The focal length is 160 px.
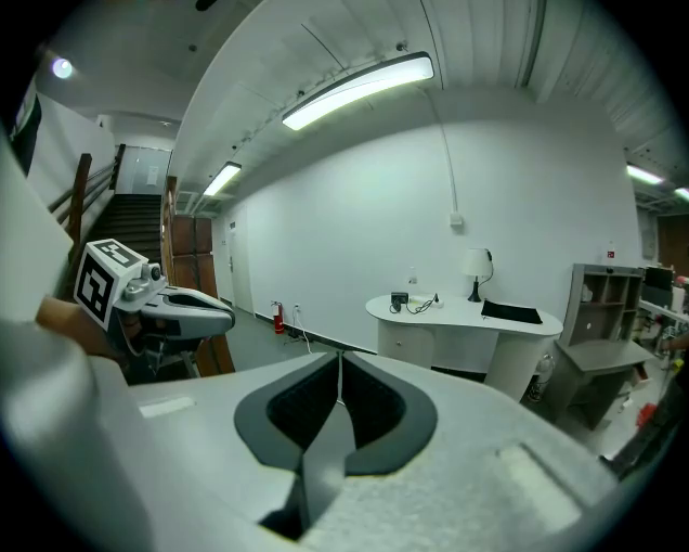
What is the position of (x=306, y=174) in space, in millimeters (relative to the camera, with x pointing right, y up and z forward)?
(-445, 1180, 1693)

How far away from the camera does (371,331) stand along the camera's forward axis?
1531 millimetres

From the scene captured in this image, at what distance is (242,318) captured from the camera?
2.646 m

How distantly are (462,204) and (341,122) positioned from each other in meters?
1.478

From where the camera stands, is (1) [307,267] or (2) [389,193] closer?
(2) [389,193]

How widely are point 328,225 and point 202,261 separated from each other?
4.109 ft

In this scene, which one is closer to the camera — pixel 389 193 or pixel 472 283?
pixel 472 283

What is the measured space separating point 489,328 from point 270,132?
2.617m

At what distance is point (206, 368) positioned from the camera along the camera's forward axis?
51.0 centimetres

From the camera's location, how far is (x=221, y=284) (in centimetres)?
346.2

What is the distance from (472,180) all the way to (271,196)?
2.307 metres

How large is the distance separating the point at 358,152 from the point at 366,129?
10.16 inches

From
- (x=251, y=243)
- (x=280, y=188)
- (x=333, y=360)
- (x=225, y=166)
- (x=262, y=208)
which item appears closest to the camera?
(x=333, y=360)

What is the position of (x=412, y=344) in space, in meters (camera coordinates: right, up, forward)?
(0.386, -0.391, 0.864)

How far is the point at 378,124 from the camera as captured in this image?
3.902 feet

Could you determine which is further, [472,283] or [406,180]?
[406,180]

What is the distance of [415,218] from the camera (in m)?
1.195

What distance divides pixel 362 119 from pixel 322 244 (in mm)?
1362

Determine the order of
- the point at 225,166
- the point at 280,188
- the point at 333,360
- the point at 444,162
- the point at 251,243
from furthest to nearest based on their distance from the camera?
the point at 251,243 → the point at 280,188 → the point at 225,166 → the point at 444,162 → the point at 333,360

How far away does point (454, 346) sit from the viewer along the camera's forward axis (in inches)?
44.89

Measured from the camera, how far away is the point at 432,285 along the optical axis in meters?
1.197

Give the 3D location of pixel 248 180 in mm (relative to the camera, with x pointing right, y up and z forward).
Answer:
(-1660, 1648, 2362)

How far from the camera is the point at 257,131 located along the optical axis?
4.377 feet
